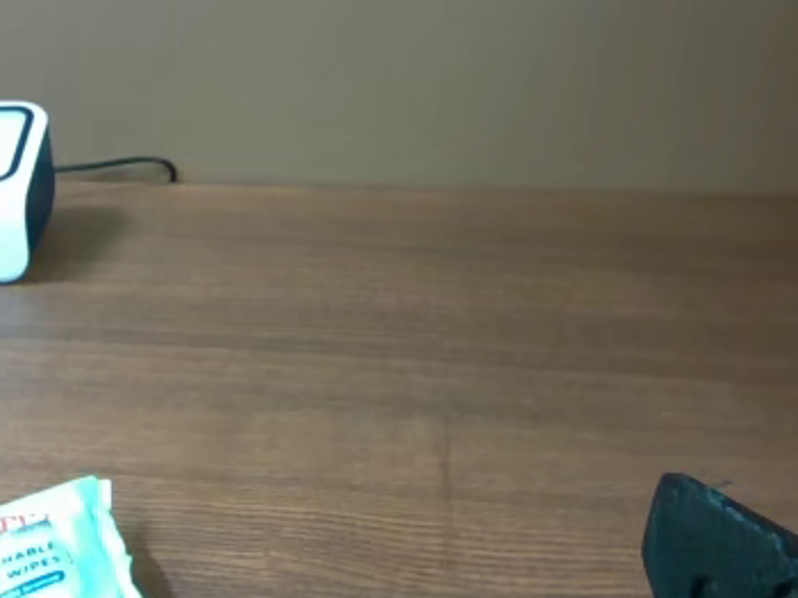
Tell me whether the jaws would still fall short of the teal packet once pushed 2.5 in along their axis. True or false?
Answer: True.
Which way, and how far, should the hand shift sideways to be centered on the teal packet? (Unit: inches)
Answer: 3.5 in left.
Given the wrist camera frame, should the end effector be moved up or down to point directly at the teal packet?
Answer: Down.
